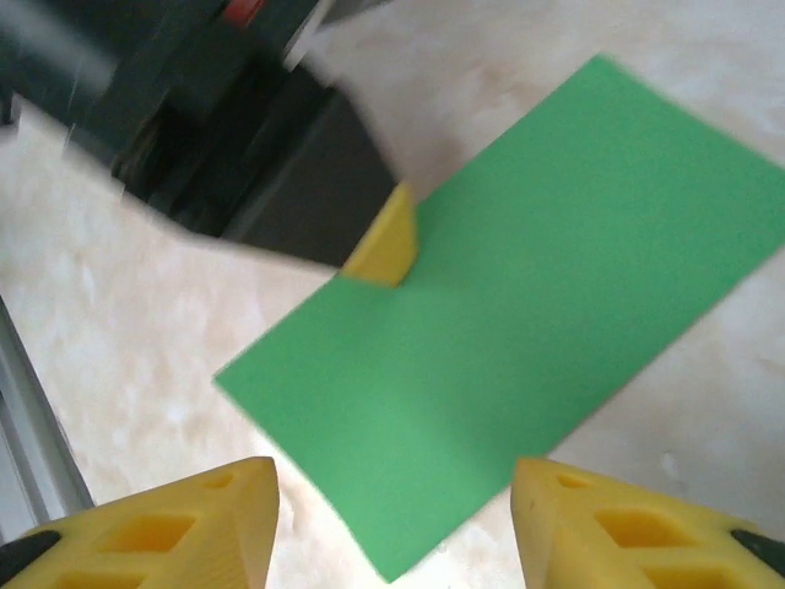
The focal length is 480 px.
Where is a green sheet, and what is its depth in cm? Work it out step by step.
Pixel: (611, 217)
Edge pixels: (309, 475), (716, 131)
Span in the image = √((716 - 309)² + (475 - 131)²) = 533 px
True span ≈ 19.9 cm
Depth = focal length × true span / span in the image = 480 × 19.9 / 533 = 17.9 cm
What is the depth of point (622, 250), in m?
0.176
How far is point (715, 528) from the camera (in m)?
0.064
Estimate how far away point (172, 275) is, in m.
0.253
